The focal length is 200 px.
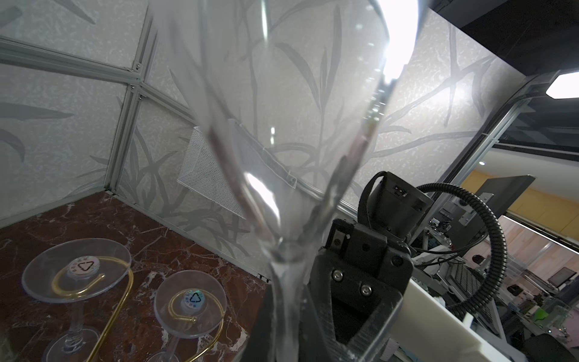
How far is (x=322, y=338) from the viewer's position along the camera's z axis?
63 millimetres

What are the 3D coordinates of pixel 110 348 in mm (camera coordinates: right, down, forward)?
(-355, 315, 404)

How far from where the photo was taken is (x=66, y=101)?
0.514 metres

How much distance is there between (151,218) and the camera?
2.352ft

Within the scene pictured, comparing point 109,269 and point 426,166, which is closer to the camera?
point 109,269

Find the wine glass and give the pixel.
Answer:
(291,126)

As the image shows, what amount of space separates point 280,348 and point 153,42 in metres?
0.833

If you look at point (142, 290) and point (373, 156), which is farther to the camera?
point (373, 156)

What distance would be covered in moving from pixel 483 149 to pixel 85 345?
0.936 meters

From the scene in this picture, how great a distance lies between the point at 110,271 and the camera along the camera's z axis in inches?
7.89

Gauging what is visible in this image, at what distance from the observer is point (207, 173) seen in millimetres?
643

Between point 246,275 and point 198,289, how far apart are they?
0.549 metres

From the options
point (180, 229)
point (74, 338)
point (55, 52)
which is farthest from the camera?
point (180, 229)

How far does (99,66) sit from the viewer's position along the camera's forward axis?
0.529 m

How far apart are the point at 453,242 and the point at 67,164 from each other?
118.3 centimetres

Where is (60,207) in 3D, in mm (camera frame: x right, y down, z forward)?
(-658, 73, 583)

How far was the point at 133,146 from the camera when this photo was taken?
735mm

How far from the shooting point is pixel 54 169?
0.569 metres
